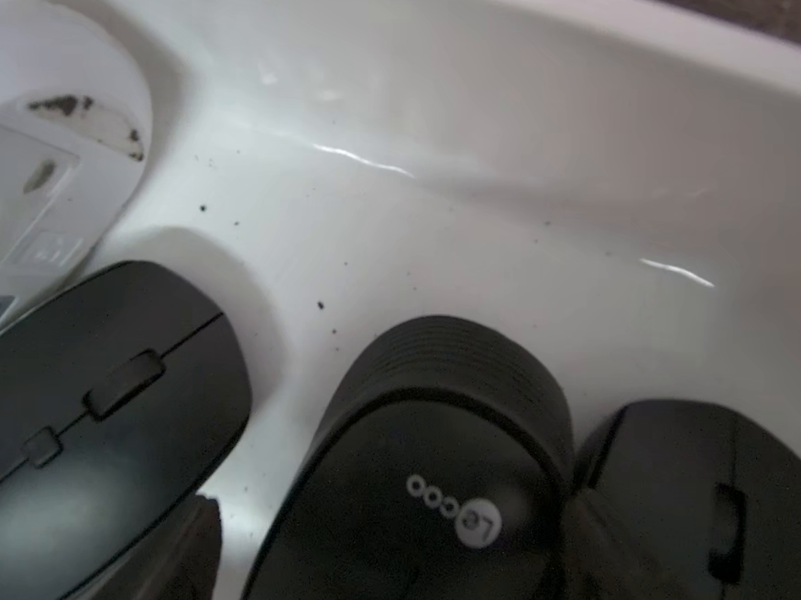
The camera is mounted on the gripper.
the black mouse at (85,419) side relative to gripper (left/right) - Left
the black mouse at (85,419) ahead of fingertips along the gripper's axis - 1.3 cm
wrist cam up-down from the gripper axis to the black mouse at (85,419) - Up by 1.3 cm
